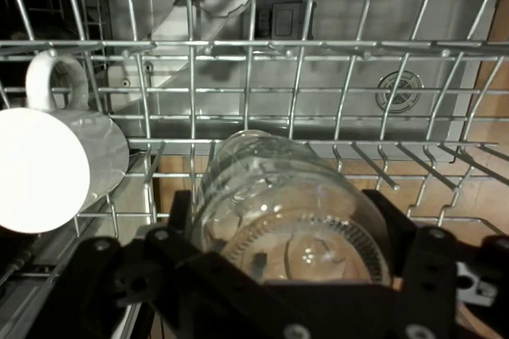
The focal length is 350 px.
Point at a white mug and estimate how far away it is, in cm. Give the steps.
Pixel: (46, 153)
Edge pixels: (9, 108), (82, 210)
Size in the image = √((82 - 9)² + (210 - 108)²) = 125 px
Physical size ≈ 7.6 cm
Distance = focal length × physical size / size in the image = 350 × 7.6 / 125 = 21.3 cm
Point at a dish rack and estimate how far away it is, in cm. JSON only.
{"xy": [12, 263], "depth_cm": 32.1}
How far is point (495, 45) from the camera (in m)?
0.255
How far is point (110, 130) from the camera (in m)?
0.287
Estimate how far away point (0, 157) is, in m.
0.219
